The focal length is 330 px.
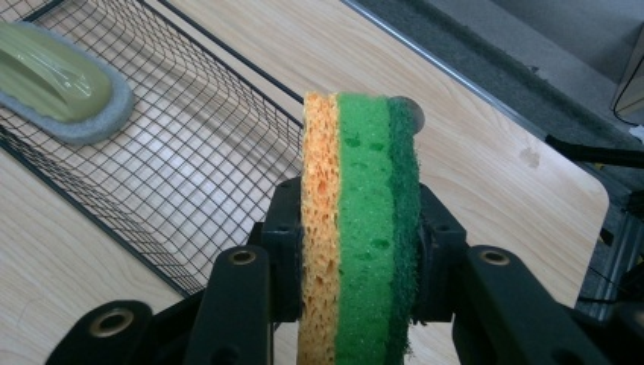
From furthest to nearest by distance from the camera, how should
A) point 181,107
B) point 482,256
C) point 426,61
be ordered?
point 426,61 > point 181,107 > point 482,256

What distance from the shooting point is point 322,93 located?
355 millimetres

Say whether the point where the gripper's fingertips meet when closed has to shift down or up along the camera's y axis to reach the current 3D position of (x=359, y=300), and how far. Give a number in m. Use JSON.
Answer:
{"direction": "down", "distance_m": 0.020}

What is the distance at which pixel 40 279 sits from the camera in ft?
0.861

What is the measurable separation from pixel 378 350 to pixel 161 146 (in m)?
0.295

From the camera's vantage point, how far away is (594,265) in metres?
1.040

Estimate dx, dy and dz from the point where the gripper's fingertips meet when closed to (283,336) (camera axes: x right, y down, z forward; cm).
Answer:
(-4.1, 12.3, 16.3)

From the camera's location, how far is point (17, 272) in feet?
0.857

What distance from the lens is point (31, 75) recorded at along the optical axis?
0.269 metres

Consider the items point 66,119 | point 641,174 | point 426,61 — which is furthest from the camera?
point 641,174

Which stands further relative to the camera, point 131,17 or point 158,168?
point 131,17

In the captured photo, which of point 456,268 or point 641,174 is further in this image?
point 641,174

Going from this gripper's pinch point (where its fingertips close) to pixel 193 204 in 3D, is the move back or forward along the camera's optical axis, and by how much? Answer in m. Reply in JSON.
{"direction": "forward", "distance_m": 0.184}

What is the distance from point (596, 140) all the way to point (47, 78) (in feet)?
4.930

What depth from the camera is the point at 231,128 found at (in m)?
0.326

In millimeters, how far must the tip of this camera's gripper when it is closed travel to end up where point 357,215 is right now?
37

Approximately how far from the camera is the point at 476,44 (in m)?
1.220

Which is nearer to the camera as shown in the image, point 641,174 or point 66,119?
point 66,119

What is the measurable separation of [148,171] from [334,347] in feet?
0.926

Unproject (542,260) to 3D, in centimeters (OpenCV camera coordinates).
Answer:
(22.7, 8.1, 33.5)

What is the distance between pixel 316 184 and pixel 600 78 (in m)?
1.651

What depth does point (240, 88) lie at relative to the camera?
341 millimetres

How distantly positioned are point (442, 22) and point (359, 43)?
103.6 centimetres

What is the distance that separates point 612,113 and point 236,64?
1.463 meters

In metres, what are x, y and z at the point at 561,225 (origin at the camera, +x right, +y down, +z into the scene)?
(0.257, 0.047, 0.352)

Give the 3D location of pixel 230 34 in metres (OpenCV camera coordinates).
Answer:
(-0.100, -0.162, 0.362)

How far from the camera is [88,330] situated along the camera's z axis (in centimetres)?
5.4
